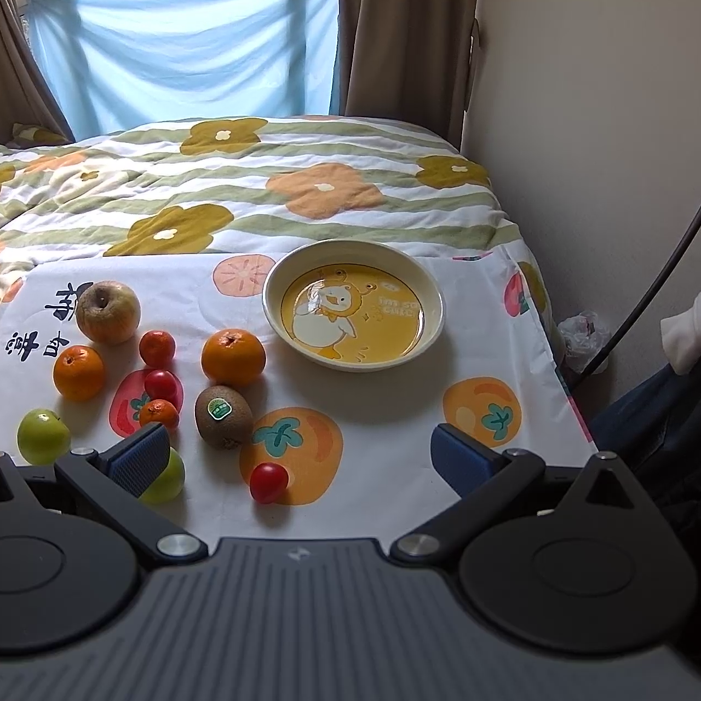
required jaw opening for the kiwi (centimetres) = 4.9
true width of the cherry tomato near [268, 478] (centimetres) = 3.2
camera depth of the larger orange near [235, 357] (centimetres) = 36.9
